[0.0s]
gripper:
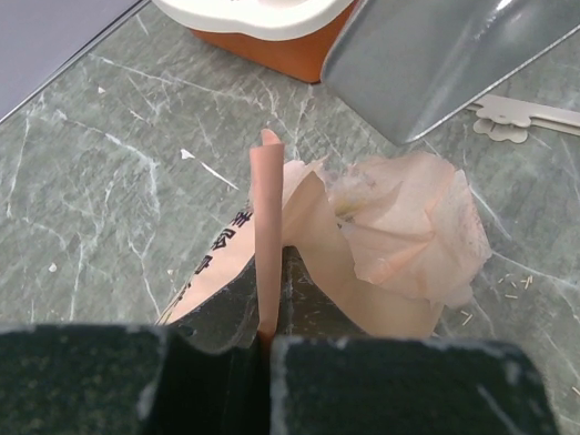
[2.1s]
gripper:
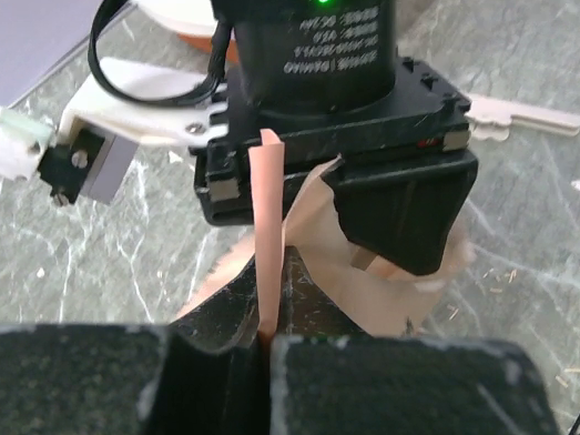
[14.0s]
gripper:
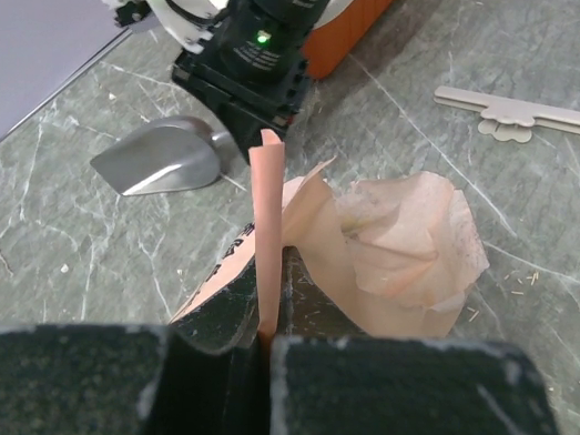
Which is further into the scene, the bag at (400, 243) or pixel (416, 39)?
Pixel (416, 39).
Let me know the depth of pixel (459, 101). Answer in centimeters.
41.3 centimetres.
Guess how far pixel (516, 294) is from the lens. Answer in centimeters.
31.7 centimetres.
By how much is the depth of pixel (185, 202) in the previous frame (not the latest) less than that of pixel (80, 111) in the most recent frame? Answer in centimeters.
14.8 centimetres.
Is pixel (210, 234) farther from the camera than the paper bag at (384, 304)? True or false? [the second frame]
True.
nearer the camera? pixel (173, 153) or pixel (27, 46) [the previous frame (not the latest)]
Pixel (173, 153).
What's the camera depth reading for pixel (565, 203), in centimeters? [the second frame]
34.1 centimetres.
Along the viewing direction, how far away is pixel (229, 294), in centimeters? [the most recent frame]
9.8 centimetres.
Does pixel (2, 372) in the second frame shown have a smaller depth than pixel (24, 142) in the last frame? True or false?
True.
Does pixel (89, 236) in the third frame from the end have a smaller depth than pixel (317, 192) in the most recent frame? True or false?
False.
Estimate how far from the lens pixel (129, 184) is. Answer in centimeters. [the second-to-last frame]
47.4 centimetres.
